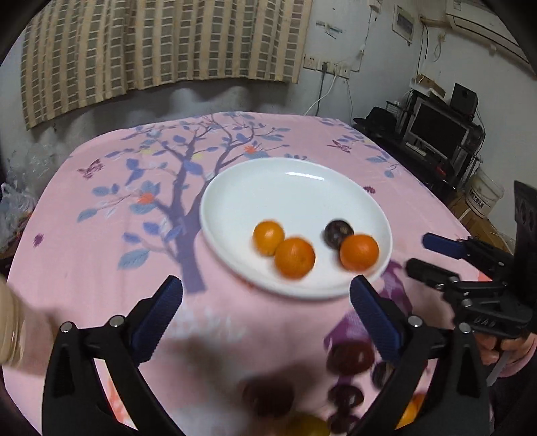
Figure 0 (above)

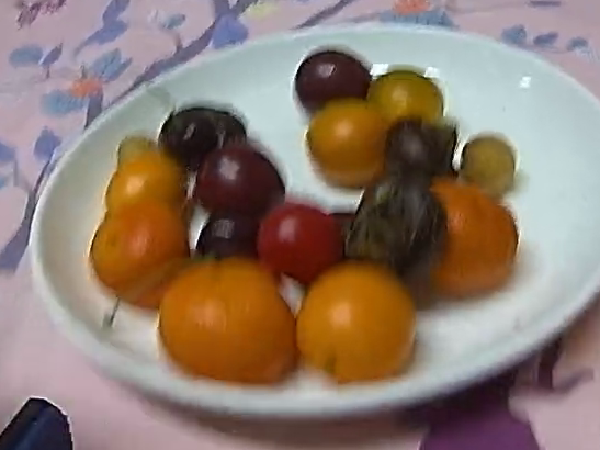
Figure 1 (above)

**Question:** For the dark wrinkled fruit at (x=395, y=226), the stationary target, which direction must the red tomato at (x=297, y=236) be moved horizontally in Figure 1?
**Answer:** right

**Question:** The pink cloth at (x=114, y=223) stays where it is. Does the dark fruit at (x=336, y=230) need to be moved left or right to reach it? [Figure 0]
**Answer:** left

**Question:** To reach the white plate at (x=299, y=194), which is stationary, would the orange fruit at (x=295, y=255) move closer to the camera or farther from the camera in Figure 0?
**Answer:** farther

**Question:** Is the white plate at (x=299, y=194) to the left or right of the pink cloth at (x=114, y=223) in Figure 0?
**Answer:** right

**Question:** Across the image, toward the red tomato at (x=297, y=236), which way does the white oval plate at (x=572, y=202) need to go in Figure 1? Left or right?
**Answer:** left

